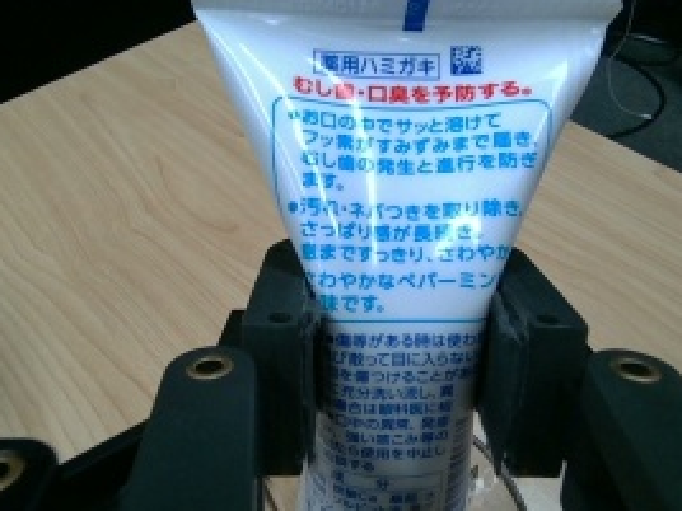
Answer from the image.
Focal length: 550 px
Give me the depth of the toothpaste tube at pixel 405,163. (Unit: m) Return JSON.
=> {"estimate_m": 0.082}
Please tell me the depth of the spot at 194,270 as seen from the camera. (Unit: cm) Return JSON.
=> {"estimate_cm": 31.6}
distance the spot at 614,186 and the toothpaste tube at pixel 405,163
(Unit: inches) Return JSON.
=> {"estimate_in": 12.4}
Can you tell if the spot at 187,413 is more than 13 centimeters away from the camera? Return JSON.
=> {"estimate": false}
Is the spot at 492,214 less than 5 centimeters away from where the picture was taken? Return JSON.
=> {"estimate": false}
